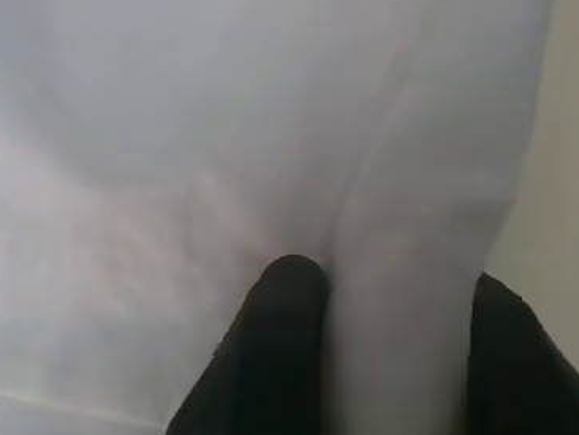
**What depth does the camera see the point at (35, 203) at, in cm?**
9.4 cm

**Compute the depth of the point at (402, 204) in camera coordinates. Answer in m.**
0.079 m

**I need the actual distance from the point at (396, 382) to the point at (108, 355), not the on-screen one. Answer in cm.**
4.6 cm

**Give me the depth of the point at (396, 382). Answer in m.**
0.066 m

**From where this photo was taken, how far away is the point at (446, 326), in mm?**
68 mm

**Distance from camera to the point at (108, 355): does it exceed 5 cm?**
Yes

